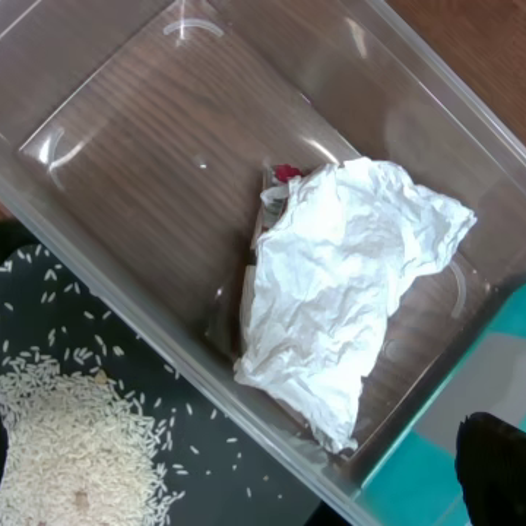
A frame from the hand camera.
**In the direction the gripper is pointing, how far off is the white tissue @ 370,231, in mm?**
It's 186 mm.

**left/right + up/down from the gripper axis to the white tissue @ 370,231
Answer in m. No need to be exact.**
Shift 0.08 m to the right and 0.03 m down.

